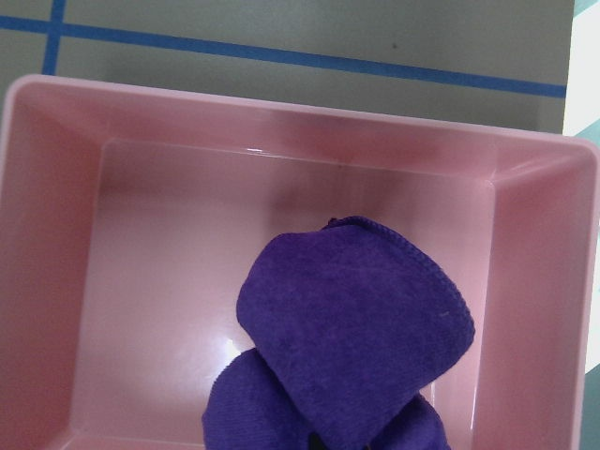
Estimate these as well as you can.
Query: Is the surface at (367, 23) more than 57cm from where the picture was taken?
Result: no
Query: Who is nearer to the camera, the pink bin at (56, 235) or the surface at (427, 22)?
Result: pink bin at (56, 235)
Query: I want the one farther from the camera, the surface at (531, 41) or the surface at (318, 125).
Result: surface at (531, 41)
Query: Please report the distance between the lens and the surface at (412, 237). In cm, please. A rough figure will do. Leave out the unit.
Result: 33
